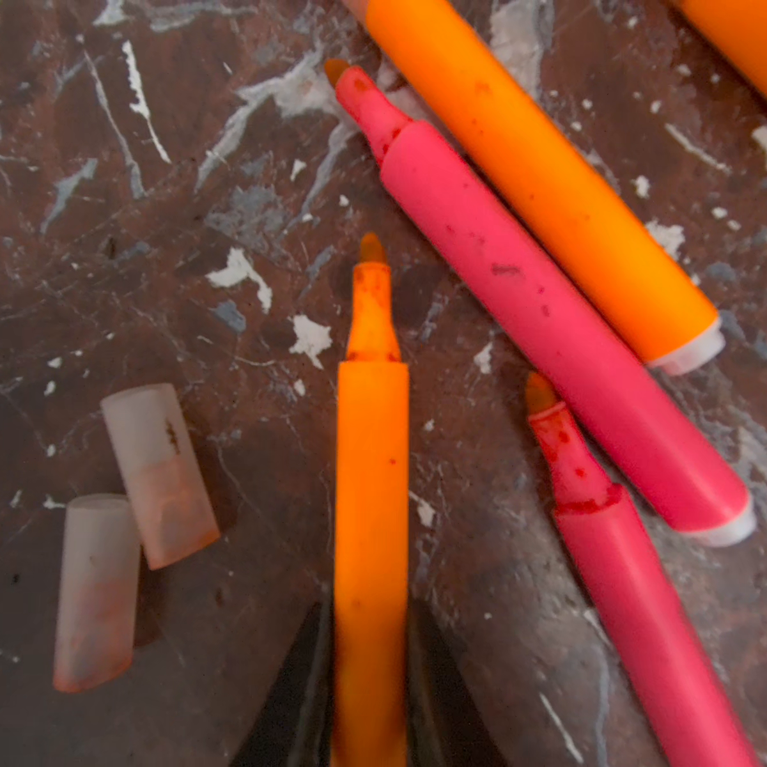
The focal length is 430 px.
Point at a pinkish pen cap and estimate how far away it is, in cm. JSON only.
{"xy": [147, 427], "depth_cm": 9.4}
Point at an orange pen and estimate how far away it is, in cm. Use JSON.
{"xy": [372, 376], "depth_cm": 8.6}
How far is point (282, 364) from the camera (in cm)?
10.3
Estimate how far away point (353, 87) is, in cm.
9.3
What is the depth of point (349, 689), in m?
0.084
